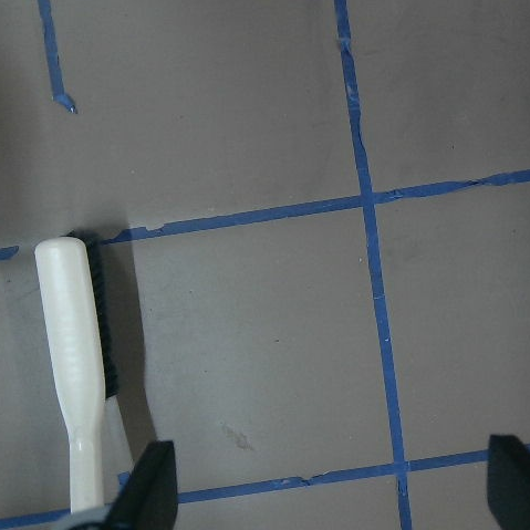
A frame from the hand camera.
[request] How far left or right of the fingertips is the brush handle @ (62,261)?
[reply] Left by 0.185m
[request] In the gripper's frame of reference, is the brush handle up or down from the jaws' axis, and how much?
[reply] Up by 0.034m
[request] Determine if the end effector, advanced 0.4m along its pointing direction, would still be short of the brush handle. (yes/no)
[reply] No
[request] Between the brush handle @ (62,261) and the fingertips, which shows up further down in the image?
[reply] The fingertips
